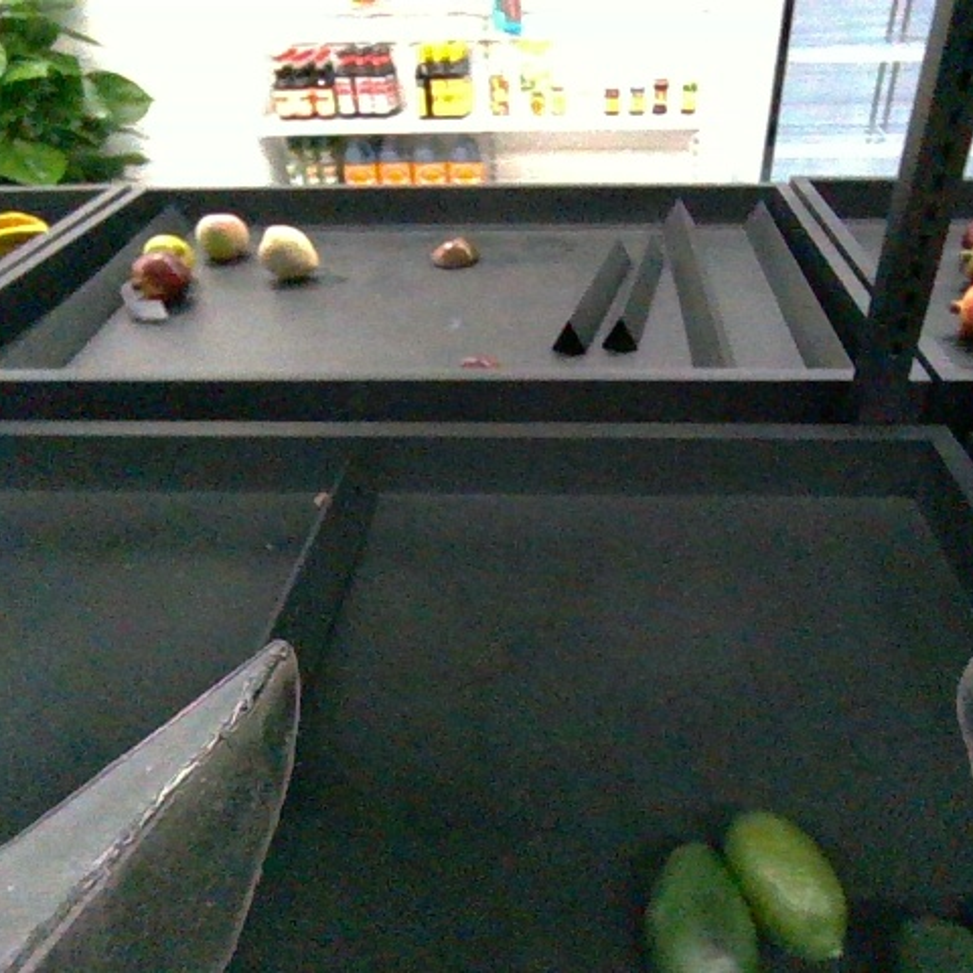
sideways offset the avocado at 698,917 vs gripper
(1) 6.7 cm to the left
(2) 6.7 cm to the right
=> 2
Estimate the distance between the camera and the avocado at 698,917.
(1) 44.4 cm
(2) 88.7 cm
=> 1
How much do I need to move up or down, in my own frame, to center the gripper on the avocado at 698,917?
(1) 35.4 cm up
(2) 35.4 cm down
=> 2
